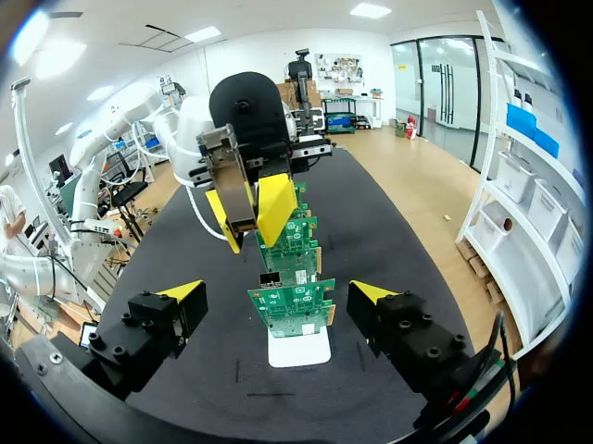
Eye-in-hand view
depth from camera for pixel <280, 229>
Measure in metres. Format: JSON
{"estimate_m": 0.110}
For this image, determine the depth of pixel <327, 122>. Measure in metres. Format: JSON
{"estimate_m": 3.353}
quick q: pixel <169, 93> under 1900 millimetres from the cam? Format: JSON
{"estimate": false}
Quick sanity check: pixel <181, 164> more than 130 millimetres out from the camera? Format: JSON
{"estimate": true}
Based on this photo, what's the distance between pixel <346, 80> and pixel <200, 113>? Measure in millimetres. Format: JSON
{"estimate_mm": 4133}
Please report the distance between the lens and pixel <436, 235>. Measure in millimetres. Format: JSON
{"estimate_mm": 1189}
